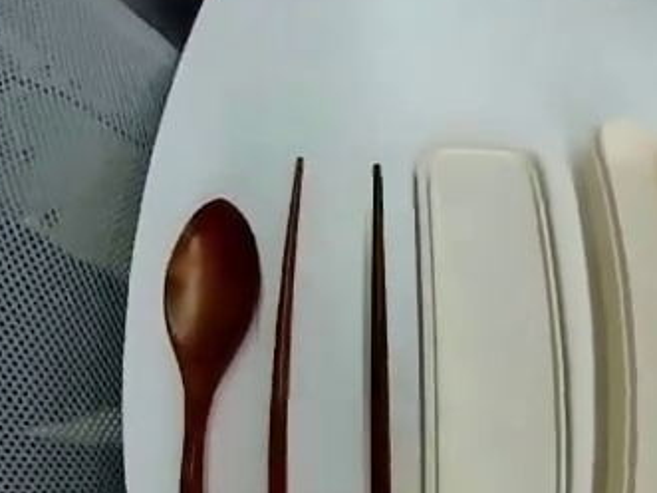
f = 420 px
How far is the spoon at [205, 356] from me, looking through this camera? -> Along the camera's viewing axis, the spoon at [205, 356] is 0.147m out.
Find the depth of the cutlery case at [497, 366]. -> The cutlery case at [497, 366] has a depth from the camera of 0.139m.
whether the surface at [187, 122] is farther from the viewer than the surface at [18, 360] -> yes
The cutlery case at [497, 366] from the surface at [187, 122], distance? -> The cutlery case at [497, 366] and the surface at [187, 122] are 0.185m apart.
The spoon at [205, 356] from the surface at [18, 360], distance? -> A string stretched from the spoon at [205, 356] to the surface at [18, 360] would measure 0.084m.
